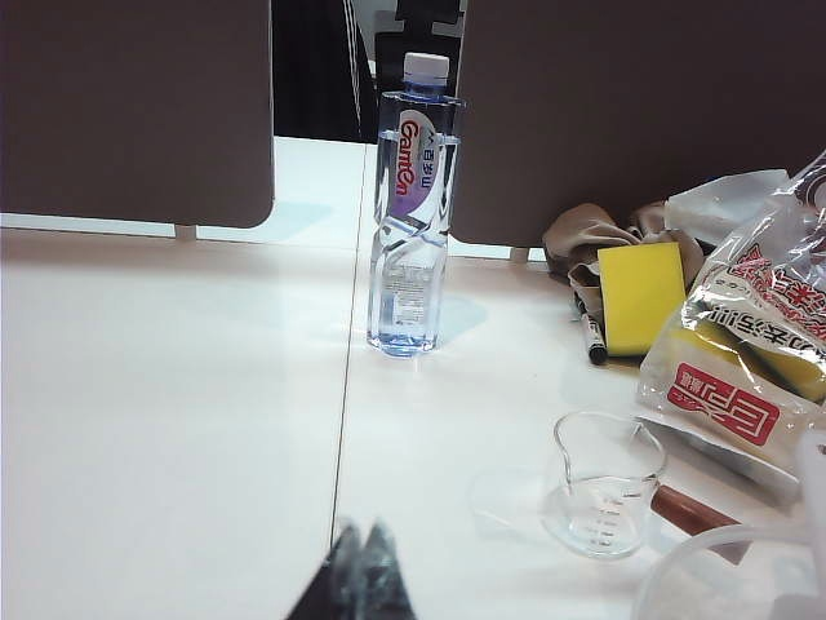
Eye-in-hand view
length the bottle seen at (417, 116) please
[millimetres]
Estimated 231 millimetres.

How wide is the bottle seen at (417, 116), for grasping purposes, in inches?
2.2 inches, roughly.

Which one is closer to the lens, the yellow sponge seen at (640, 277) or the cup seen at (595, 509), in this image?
The cup is nearer the lens.

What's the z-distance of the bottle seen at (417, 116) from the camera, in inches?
Depth: 16.1 inches.

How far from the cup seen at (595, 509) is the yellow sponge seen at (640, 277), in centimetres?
My estimate is 26.0 centimetres.

